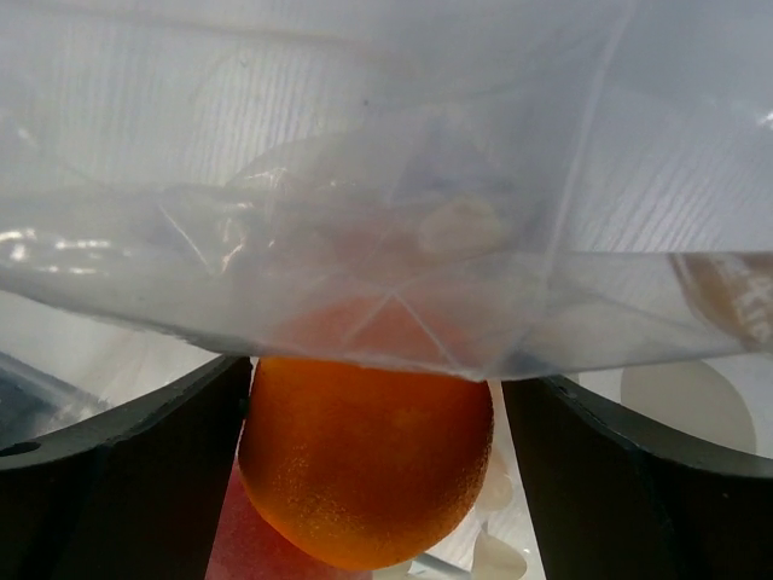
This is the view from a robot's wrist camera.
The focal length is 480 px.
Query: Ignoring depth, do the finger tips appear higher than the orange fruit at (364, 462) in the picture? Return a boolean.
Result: True
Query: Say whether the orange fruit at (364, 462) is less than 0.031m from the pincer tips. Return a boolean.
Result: False
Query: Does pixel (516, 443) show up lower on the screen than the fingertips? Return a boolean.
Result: True
